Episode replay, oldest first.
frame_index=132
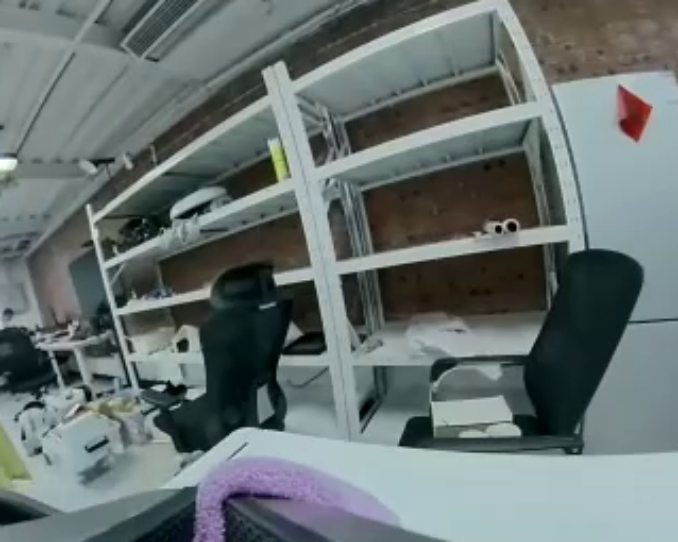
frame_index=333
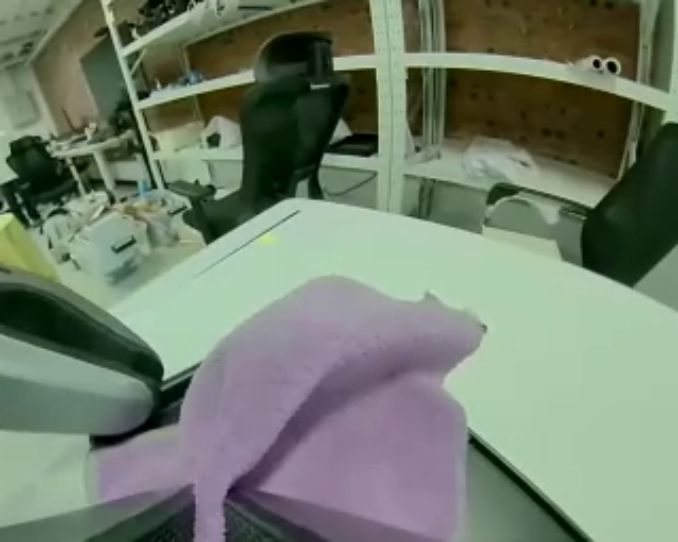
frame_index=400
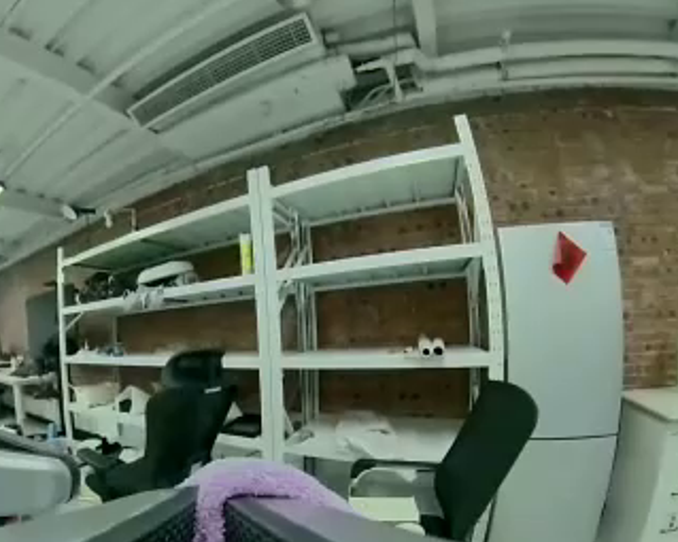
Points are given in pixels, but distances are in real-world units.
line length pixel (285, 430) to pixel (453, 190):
1.59 meters
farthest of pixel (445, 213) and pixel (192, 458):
pixel (445, 213)
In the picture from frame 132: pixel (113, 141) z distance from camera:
2.87 meters
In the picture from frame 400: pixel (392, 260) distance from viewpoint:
1.43 meters
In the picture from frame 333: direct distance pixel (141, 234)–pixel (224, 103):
1.35 meters
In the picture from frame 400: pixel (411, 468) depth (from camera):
1.15 meters
